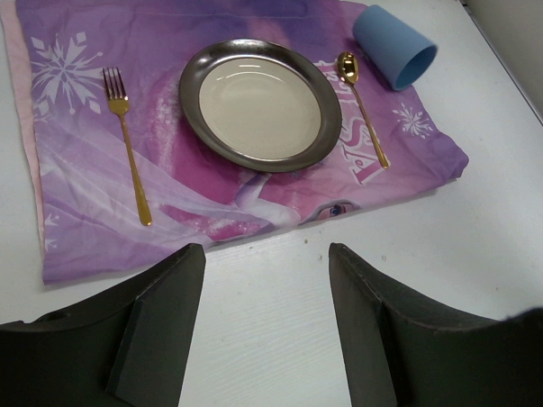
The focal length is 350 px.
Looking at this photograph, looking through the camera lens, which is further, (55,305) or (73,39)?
(73,39)

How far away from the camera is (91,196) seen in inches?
15.16

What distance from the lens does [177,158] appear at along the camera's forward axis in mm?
432

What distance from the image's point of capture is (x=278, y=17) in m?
0.59

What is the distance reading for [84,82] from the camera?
1.444 ft

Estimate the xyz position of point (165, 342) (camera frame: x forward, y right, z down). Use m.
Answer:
(0.099, -0.030, 0.039)

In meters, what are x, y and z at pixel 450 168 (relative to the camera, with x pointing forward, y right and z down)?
(0.515, 0.265, -0.051)

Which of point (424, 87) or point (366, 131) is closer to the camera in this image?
point (366, 131)

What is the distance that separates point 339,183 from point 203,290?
0.729 ft

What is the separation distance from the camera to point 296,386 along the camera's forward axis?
36.3 cm

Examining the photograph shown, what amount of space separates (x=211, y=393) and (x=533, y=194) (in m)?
0.59

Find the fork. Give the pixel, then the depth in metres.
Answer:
(140,195), 0.397 metres

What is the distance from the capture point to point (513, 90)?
698mm

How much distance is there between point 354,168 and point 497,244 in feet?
0.82

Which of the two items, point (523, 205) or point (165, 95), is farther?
point (523, 205)

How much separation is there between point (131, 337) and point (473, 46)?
86.7 centimetres

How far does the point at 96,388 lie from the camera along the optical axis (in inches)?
2.53

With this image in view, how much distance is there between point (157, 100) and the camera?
456mm
